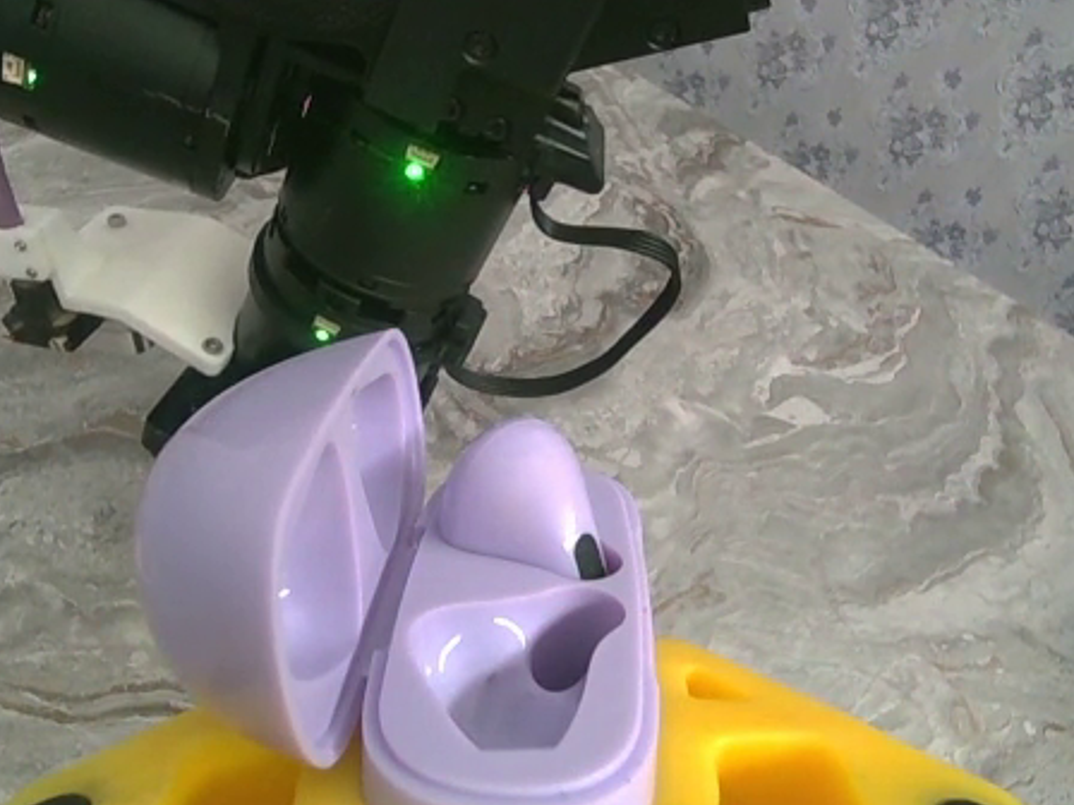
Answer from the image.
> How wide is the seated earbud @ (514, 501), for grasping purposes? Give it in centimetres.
1.3 cm
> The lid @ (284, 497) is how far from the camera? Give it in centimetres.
6.0 cm
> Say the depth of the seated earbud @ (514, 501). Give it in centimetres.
7.9 cm
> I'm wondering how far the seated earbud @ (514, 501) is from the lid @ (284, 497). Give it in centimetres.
2.5 cm
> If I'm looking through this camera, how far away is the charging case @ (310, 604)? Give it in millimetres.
69 mm
